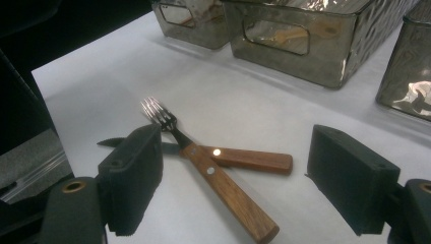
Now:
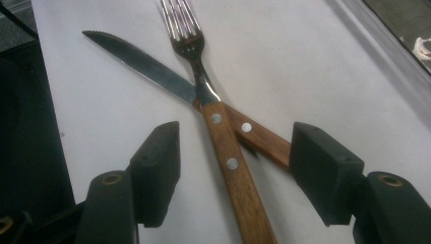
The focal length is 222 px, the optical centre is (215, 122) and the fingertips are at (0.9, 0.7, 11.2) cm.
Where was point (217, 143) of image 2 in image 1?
[198, 164]
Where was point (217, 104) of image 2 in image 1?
[191, 143]
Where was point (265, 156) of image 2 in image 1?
[240, 167]
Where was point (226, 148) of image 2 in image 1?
[204, 164]
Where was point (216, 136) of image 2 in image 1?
[196, 160]
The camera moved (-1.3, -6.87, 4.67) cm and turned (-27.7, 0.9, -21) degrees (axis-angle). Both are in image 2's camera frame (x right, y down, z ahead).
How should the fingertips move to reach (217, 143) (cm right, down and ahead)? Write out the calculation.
In image 1: (198, 164)
Lens distortion: small
Corrected for the turn = (198, 164) rotated by (27.7, -0.9, 21) degrees = (200, 47)
Parallax in y = 47 - 143 = -96 px
Pixels from centre = 47 - 122 = -75 px
Depth = (focal length * move down - pixels from centre * move ahead) / parallax = (222 * (-6.87) - (-75) * 4.67) / (-96) = (-1525.14 - (-350.25)) / (-96) = -1174.89 / (-96) = 12.2 cm
Right of the camera = (x - centre x) * depth / focal length = (217 - 215) * 12.2 / 222 = 0.1 cm
Down from the camera = (y - centre y) * depth / focal length = (143 - 122) * 12.2 / 222 = 1.2 cm
From the fingertips = (right, down, depth) - fingertips = (0.1, 1.2, 12.2) - (0.9, 0.7, 11.2) = (-0.8, 0.5, 1.0) cm
If I closed now, would that point be between the fingertips? maybe
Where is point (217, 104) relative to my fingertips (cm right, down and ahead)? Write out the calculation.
In image 1: (191, 143)
Lens distortion: small
Corrected for the turn = (191, 143) rotated by (27.7, -0.9, 21) degrees = (200, 21)
Parallax in y = 21 - 104 = -83 px
Pixels from centre = 21 - 122 = -101 px
Depth = (focal length * move down - pixels from centre * move ahead) / parallax = (222 * (-6.87) - (-101) * 4.67) / (-83) = (-1525.14 - (-471.67)) / (-83) = -1053.47 / (-83) = 12.7 cm
Right of the camera = (x - centre x) * depth / focal length = (217 - 215) * 12.7 / 222 = 0.1 cm
Down from the camera = (y - centre y) * depth / focal length = (104 - 122) * 12.7 / 222 = -1.0 cm
From the fingertips = (right, down, depth) - fingertips = (0.1, -1.0, 12.7) - (0.9, 0.7, 11.2) = (-0.8, -1.7, 1.5) cm
If I closed now, would that point be between the fingertips? no
